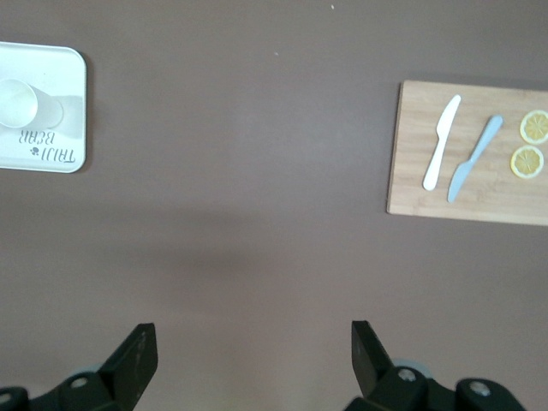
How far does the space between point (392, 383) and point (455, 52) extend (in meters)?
0.652

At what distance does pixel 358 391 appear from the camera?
66.1 cm

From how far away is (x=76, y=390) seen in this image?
9.9 cm

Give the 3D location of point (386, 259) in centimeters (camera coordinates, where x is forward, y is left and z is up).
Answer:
(62.9, -21.0, -9.9)

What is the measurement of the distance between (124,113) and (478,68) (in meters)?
0.643

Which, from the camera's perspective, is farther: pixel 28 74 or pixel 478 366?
pixel 478 366

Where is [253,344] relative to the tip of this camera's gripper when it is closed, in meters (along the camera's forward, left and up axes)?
(0.486, 0.033, -0.211)

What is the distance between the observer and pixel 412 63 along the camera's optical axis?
0.588m

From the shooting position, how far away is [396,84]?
59.3 cm

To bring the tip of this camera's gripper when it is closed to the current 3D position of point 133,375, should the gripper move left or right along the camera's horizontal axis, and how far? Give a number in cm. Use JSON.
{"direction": "left", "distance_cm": 4.3}

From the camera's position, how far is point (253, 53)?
58.7cm

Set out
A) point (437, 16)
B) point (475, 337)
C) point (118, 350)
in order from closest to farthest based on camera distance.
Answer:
point (118, 350) < point (437, 16) < point (475, 337)

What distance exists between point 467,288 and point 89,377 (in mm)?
689

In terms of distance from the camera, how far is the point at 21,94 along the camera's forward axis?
1.835 ft

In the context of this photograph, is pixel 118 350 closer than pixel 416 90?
Yes

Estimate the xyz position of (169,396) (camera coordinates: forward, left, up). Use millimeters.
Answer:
(663, 216, -382)

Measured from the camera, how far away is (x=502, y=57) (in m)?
0.587

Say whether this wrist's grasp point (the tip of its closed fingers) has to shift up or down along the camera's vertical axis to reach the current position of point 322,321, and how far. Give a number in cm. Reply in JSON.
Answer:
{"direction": "down", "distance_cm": 16.3}

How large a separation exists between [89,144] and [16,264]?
0.275 metres

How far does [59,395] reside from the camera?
98mm

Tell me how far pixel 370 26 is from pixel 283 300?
0.525 meters

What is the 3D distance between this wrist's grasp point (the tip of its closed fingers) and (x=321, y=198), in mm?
469

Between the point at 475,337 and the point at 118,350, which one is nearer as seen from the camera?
the point at 118,350

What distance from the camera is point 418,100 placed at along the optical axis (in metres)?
0.586

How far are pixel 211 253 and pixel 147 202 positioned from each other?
0.496 ft

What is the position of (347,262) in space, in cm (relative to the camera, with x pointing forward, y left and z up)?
(63.0, -13.5, -10.6)

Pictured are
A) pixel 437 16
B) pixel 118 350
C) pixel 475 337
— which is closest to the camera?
pixel 118 350
